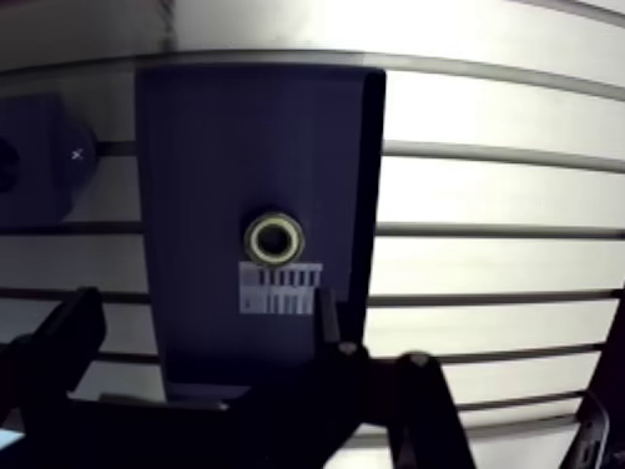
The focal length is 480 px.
Q1. How far away from the viewer does point (x=440, y=142) sit in centimetres? Answer in JSON.
A1. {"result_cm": 26.9}

Q2. Which is closest to the camera between point (x=539, y=106) and point (x=419, y=309)? Answer in JSON.
A2. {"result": "point (x=539, y=106)"}

Q3. what depth is point (x=10, y=312) at
[centimetres] Answer in JSON.
A3. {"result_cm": 29.7}

Q4. Who's farther from the camera here, point (x=493, y=314) or point (x=431, y=111)? Answer in JSON.
A4. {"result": "point (x=493, y=314)"}

Q5. So how far away from us is point (x=283, y=227) in this picture in centimetres? Answer in JSON.
A5. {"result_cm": 26.8}

